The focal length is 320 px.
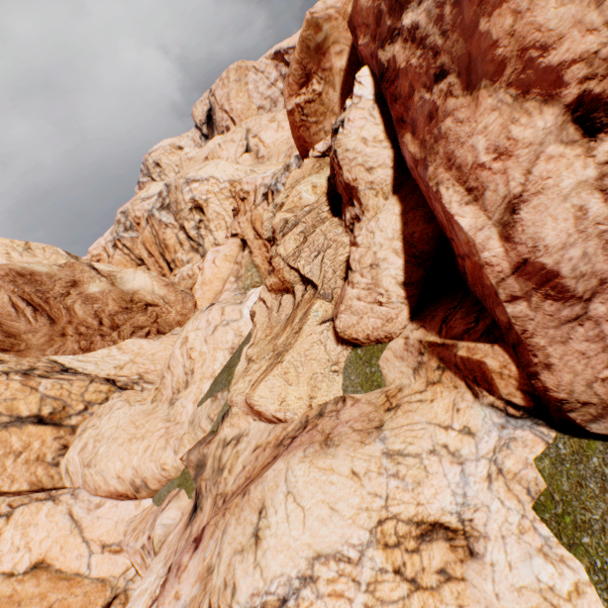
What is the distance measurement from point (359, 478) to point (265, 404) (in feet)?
11.3

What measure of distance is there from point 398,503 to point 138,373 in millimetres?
18964

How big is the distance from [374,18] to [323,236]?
13.4 ft

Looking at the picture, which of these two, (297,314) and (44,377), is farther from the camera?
(44,377)

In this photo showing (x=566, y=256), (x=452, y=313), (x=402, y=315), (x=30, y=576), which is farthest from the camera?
(x=30, y=576)

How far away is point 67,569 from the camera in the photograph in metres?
9.88

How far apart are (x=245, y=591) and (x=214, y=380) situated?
8.15m

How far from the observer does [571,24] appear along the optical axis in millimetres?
2838

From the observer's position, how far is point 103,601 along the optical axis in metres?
8.87

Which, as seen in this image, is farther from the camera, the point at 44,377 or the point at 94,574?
the point at 44,377

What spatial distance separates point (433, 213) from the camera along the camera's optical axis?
5.04 metres

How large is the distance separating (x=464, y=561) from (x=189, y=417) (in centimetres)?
948

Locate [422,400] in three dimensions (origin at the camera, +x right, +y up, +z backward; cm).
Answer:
(172, -141, -460)

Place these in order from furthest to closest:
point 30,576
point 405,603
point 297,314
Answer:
point 30,576 > point 297,314 > point 405,603

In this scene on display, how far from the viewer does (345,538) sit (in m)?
3.48

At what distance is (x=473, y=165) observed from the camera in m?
3.63

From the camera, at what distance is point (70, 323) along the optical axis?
1951 cm

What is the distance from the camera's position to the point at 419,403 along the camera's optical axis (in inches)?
181

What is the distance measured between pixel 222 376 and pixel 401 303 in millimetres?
7428

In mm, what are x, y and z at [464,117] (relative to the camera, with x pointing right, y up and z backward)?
(1897, 2198, -3766)

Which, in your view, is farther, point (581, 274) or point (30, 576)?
point (30, 576)

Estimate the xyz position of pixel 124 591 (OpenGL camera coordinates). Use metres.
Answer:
(-5.17, -8.27, -9.00)

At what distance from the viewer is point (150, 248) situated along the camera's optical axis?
49.3m
